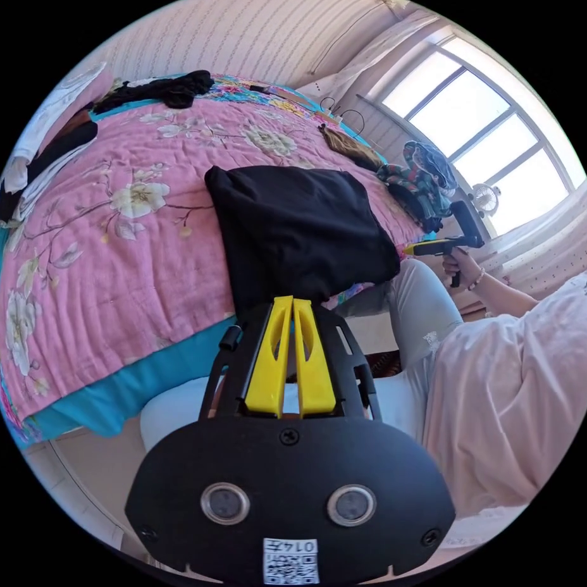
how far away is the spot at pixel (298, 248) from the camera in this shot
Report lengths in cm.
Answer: 22.8 centimetres.
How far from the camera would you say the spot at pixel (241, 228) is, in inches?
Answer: 8.4 inches.
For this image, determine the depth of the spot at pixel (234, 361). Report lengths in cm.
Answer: 7.4 centimetres.
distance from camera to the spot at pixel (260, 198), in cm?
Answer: 21.0 centimetres.
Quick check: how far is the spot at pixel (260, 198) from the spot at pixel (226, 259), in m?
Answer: 0.089 metres.
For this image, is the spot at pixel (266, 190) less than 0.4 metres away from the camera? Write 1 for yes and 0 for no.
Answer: 1
